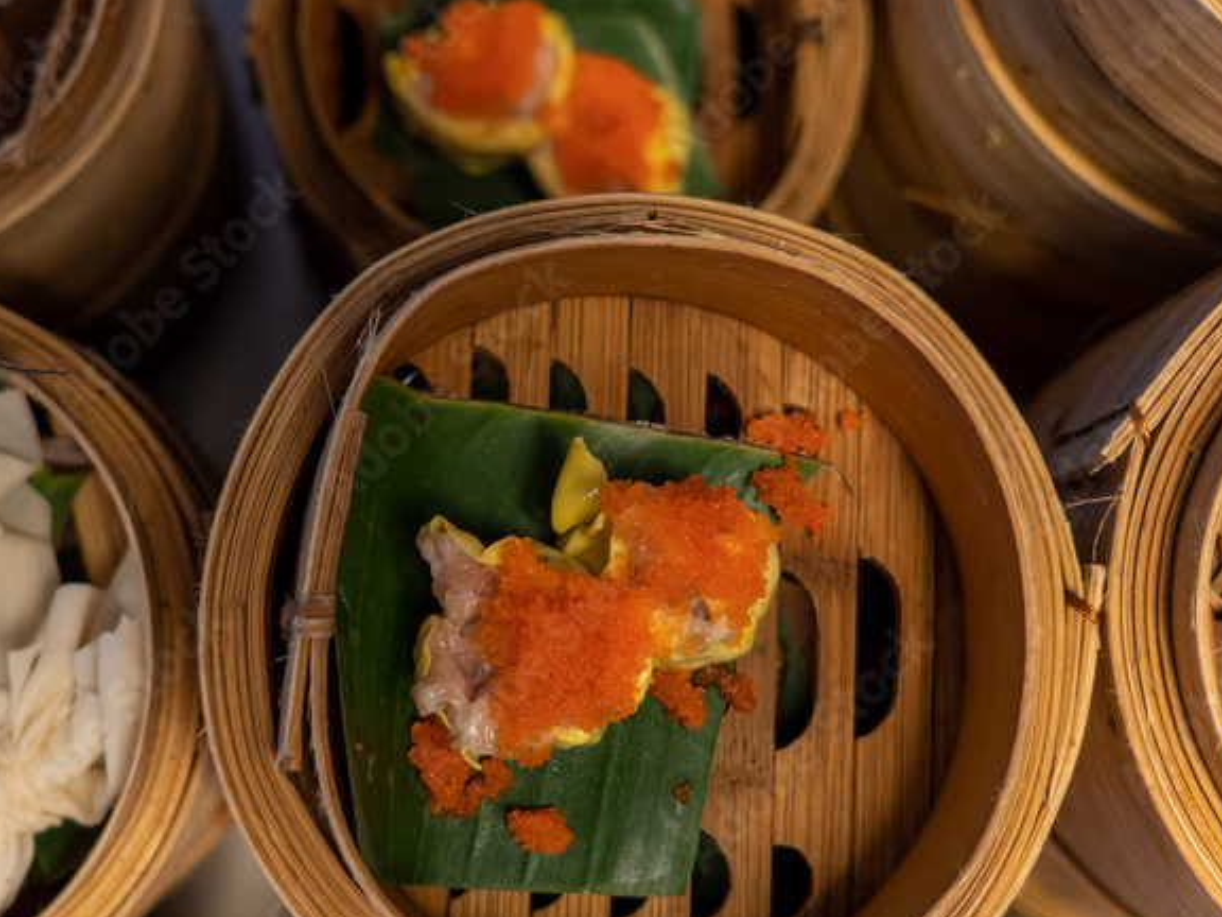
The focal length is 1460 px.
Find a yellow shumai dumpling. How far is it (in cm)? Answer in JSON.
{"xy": [482, 79], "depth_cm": 28.6}
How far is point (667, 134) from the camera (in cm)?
29.5
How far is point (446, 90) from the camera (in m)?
0.288
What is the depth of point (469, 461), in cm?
22.7
